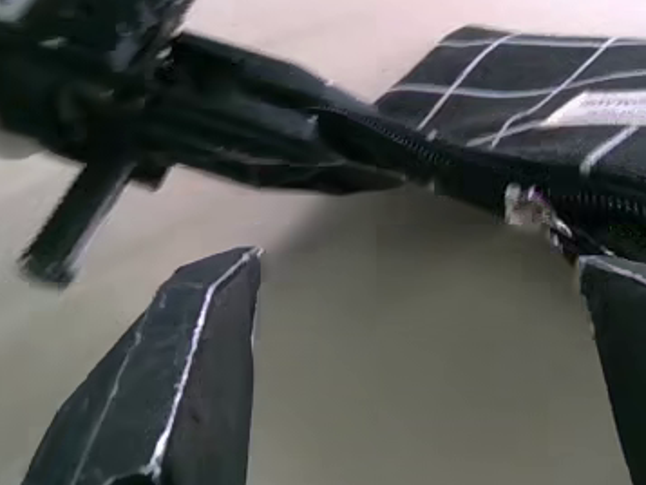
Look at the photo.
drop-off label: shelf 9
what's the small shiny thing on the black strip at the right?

it looks like a metal zipper slider.

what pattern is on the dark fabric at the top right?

white grid lines

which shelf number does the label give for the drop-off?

shelf 9

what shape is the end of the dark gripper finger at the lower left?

tapered, narrowing to a tip

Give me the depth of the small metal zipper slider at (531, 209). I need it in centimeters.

The small metal zipper slider at (531, 209) has a depth from the camera of 15.9cm.

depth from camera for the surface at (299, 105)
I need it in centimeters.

The camera sees the surface at (299, 105) at a depth of 18.3cm.

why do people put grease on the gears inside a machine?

it cuts down friction and wear so the gears run smoothly.

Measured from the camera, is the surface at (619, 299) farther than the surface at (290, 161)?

No.

